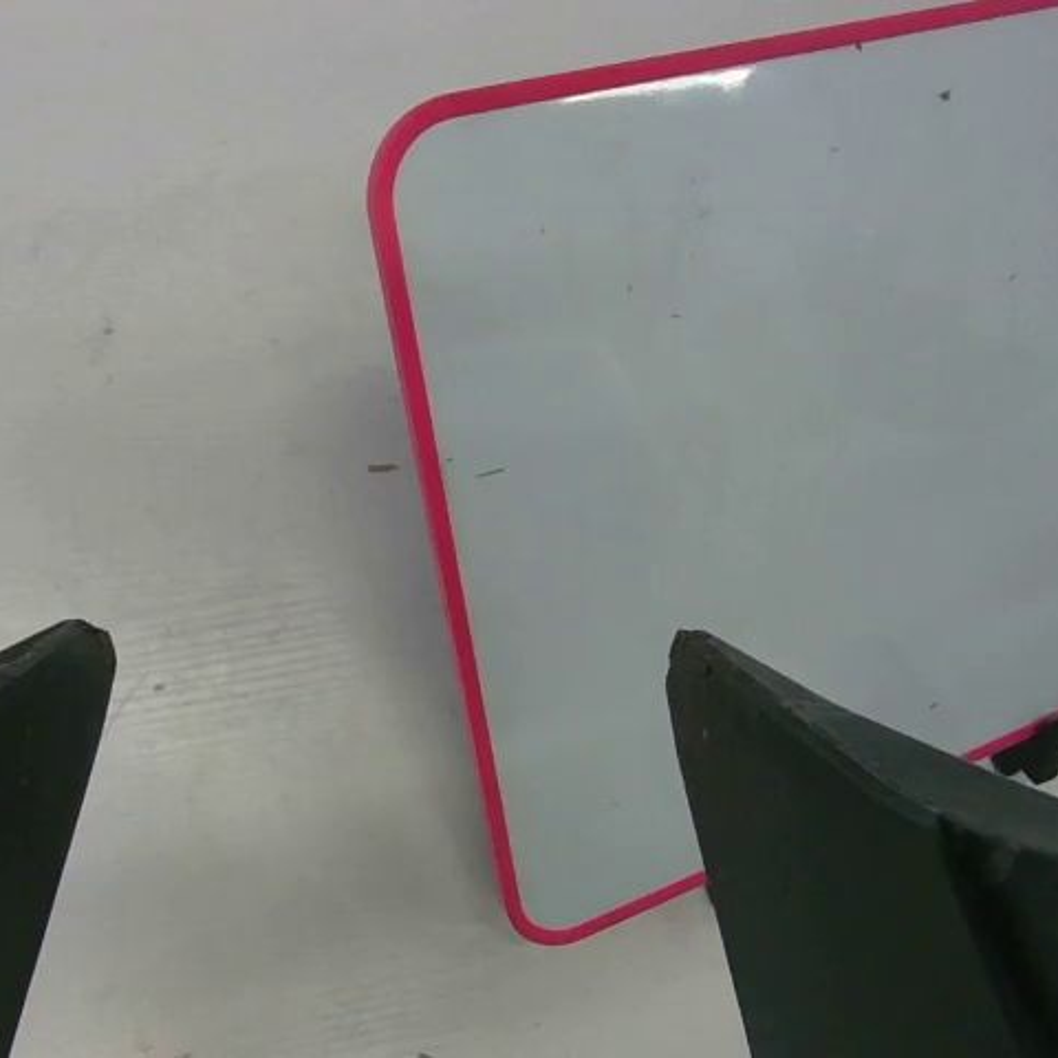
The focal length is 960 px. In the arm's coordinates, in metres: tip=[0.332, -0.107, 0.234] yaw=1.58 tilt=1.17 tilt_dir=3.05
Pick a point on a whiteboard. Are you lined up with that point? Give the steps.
Whiteboard: pixel (827, 281)
Where the gripper would land if it went straight down: (279, 741)
Error right in the image ≈ 0.153 m
Error up in the image ≈ 0.135 m
Image right, in the arm's axes = (cos(yaw), sin(yaw)) = (cos(1.58), sin(1.58)) = (-0.009, 1.000)
Image up, in the arm's axes = (-sin(yaw), cos(yaw)) = (-1.000, -0.009)
Move = error right · image right + error up · image up = 0.153 · (-0.009, 1.000) + 0.135 · (-1.000, -0.009) = (-0.136, 0.152) m
New position = tip + move = (0.332, -0.107) + (-0.136, 0.152) = (0.196, 0.045) m
Distance to move = √((-0.136)² + 0.152²) = 0.204 m
Lined up (within 0.02 m)? 0.204 ≥ 0.02, so no
